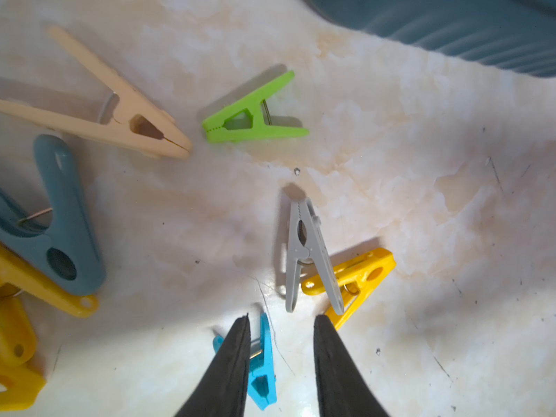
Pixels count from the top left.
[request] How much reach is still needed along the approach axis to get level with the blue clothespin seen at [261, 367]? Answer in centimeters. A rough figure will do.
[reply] about 1 centimeter
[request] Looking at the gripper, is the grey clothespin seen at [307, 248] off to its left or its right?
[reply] right
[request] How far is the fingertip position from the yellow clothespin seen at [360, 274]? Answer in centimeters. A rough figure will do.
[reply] about 6 centimeters
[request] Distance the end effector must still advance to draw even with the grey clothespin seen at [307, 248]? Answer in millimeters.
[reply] about 34 millimeters
